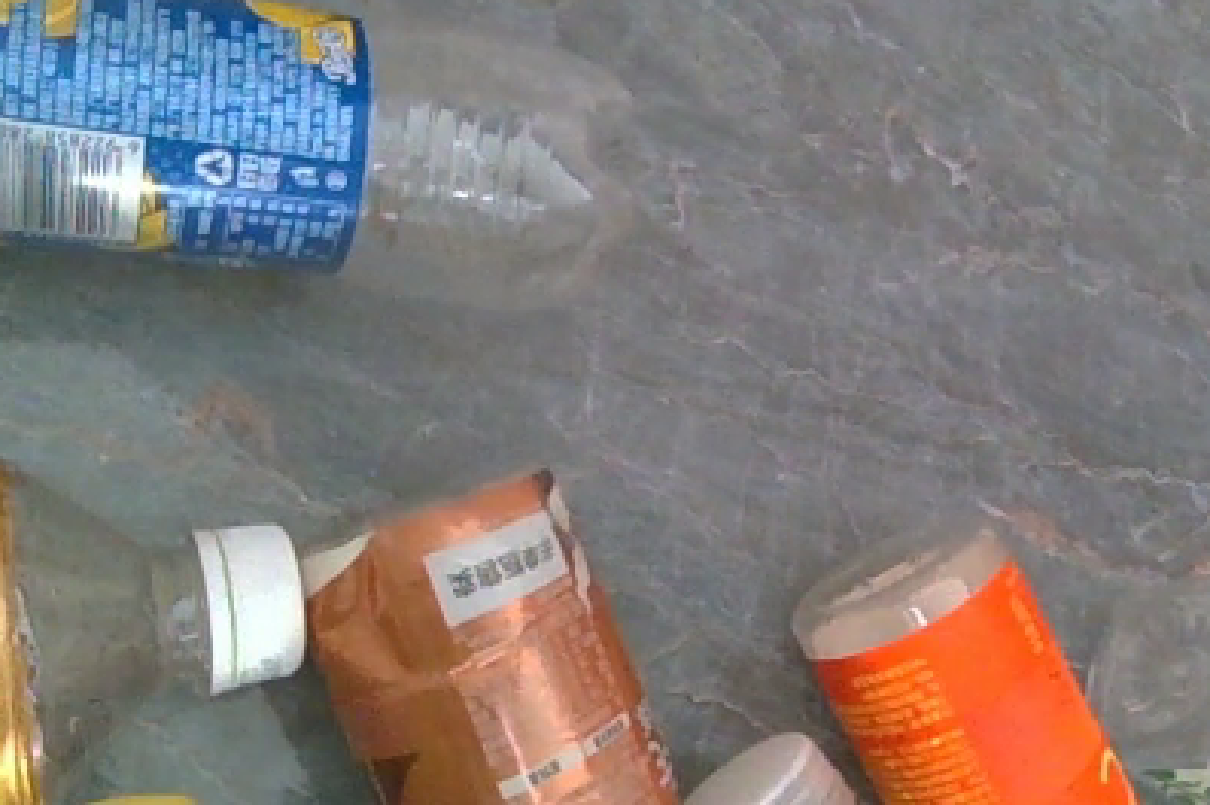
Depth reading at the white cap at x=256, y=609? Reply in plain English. The white cap at x=256, y=609 has a depth from the camera of 21.6 centimetres.
